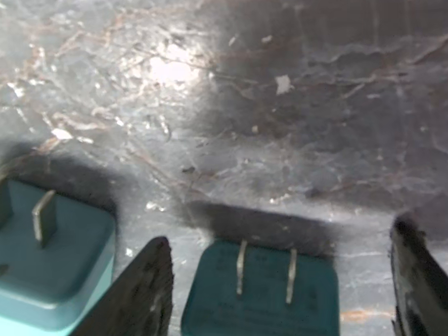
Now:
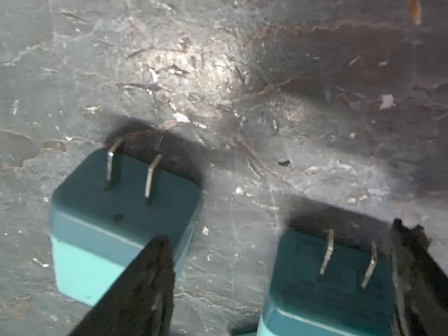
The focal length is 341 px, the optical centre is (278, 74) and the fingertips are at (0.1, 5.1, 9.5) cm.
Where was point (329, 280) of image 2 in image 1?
[251, 297]
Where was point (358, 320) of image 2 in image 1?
out of view
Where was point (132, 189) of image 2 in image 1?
[24, 227]
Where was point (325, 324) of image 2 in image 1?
out of view
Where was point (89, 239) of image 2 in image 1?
out of view
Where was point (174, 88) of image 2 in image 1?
[43, 101]
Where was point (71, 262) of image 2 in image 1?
out of view
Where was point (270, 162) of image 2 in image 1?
[173, 171]
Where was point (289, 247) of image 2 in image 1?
[210, 264]
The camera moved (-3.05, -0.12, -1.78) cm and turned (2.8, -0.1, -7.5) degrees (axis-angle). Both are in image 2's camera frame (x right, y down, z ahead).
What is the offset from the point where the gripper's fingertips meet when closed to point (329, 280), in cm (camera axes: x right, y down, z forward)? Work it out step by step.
Match in image 1: (251, 297)
Lens distortion: small
With the camera's turn undone = (251, 297) rotated by (-2.8, 0.1, 7.5) degrees = (220, 316)
Shift in x = 220 - 329 = -109 px
Pixels from centre = 220 - 278 = -58 px
Depth = (focal length * move right - pixels from centre * move ahead) / shift = (341 * (-3.05) - (-58) * (-1.78)) / (-109) = (-1040.05 - 103.24) / (-109) = -1143.29 / (-109) = 10.5 cm
Right of the camera: about 1.6 cm
Down from the camera: about 6.0 cm
From the fingertips = (right, down, depth) - fingertips = (1.6, 6.0, 10.5) - (0.1, 5.1, 9.5) = (1.5, 0.9, 1.0) cm
Between the fingers? maybe
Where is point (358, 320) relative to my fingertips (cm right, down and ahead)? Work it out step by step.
Match in image 1: out of view, so can't triangulate
Depth: about 9.9 cm
Right of the camera: about 2.3 cm
Down from the camera: about 6.7 cm
From the fingertips = (right, down, depth) - fingertips = (2.3, 6.7, 9.9) - (0.1, 5.1, 9.5) = (2.2, 1.6, 0.4) cm
Between the fingers? maybe
